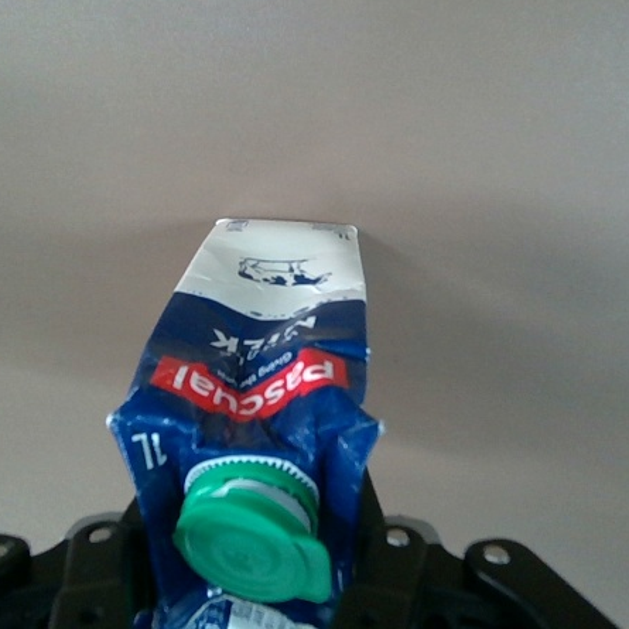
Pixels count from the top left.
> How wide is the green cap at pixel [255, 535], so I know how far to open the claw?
3.0 centimeters
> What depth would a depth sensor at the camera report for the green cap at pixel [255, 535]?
11.1 centimeters
